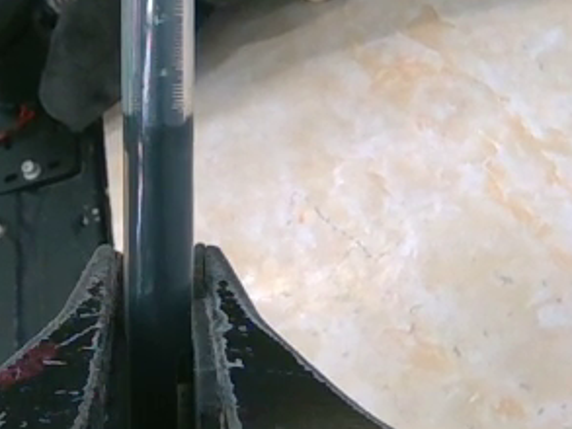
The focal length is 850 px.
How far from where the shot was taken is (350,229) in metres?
0.529

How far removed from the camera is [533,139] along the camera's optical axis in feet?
1.724

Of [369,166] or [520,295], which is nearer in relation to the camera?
[520,295]

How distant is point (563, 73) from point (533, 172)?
74 millimetres

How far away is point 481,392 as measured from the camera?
465 mm

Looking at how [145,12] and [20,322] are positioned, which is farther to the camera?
[20,322]

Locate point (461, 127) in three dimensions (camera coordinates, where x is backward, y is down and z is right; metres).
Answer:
(-0.541, -0.055, 0.108)

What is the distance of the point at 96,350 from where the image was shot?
9.6cm

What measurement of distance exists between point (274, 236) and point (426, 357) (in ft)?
0.396

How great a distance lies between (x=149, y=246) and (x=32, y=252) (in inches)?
19.14

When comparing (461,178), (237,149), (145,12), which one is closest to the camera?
(145,12)

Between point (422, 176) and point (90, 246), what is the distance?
0.219 m

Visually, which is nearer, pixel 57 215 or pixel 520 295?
pixel 520 295

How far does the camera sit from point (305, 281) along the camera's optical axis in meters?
0.520

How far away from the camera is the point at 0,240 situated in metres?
0.583

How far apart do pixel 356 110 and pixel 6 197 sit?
258 mm

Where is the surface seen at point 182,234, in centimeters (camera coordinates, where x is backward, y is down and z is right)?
(-11.4, 0.3, -1.4)

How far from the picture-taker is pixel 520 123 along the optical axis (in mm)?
533

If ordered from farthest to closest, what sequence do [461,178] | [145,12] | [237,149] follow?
[237,149], [461,178], [145,12]

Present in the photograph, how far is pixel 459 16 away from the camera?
0.583 m

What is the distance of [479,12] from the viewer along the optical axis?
1.902 feet

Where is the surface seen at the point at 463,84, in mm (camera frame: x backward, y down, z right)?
(-557, -85, 113)
